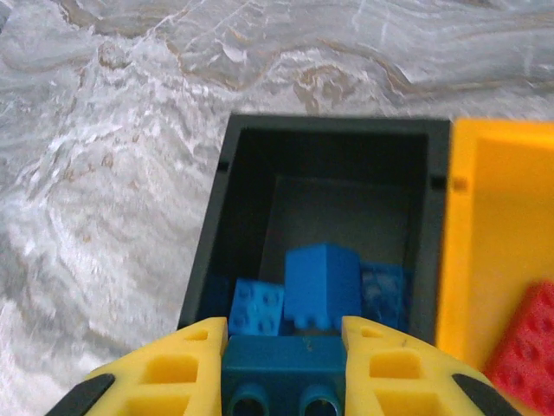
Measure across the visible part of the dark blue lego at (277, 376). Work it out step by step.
Real span ≈ 2.3 cm
Edge pixels: (222, 376), (344, 376)
Apparent span = 344 − 222 = 122 px
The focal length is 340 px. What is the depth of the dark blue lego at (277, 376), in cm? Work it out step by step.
Distance from the camera = focal length × real span ÷ apparent span = 340 × 2.3 ÷ 122 = 6.4 cm
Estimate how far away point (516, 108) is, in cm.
23.4
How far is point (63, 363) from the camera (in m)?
0.272
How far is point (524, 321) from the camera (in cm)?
18.1
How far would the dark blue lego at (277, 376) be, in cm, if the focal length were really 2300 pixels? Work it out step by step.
Distance from the camera = focal length × real span ÷ apparent span = 2300 × 2.3 ÷ 122 = 43.4 cm
